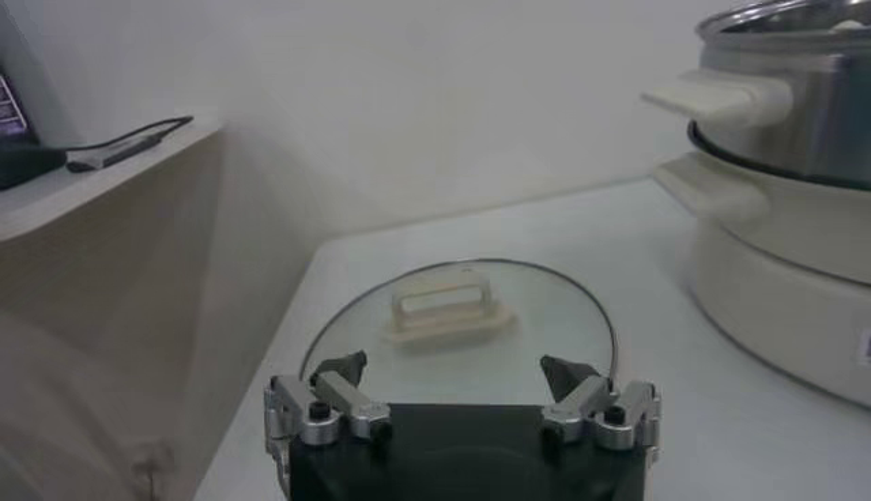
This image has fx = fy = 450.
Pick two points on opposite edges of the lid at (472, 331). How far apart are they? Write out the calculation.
Physical size ≈ 27.5 cm
Endpoints: (321, 331), (611, 331)
Size in pixels = 611 - 321 = 290 px
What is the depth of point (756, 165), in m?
0.259
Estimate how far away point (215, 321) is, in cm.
72.7
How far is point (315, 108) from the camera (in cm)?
57.6
